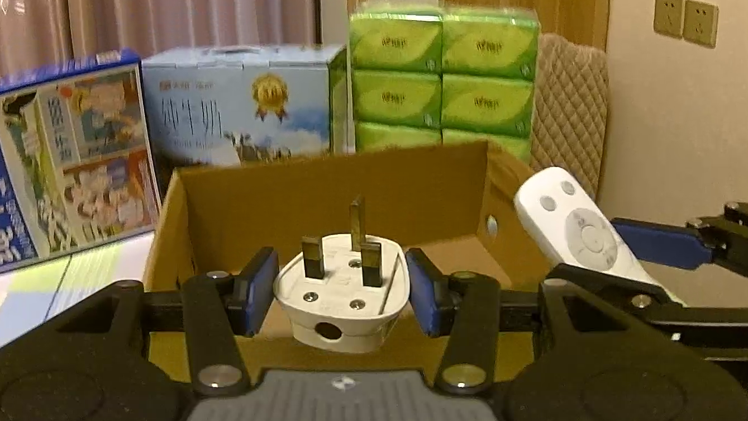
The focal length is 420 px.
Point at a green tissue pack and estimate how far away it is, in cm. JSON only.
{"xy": [398, 99], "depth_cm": 58.3}
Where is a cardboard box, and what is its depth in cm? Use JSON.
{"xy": [44, 155], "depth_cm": 38.1}
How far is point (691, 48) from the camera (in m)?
0.620
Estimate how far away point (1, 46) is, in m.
1.068
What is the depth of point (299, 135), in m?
0.496
